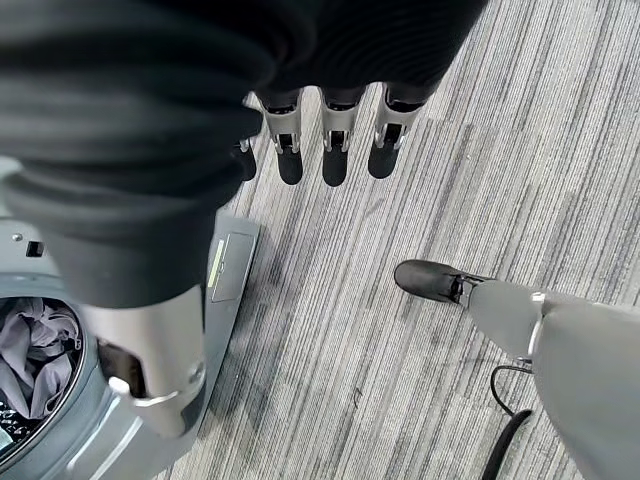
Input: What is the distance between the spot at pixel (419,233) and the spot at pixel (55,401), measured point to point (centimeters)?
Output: 60.4
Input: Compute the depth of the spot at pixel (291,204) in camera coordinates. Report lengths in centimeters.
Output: 65.7
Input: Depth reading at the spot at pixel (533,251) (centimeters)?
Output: 52.0
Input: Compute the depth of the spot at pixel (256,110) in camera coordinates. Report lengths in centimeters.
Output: 6.7
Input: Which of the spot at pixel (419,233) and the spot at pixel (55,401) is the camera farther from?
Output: spot at pixel (419,233)
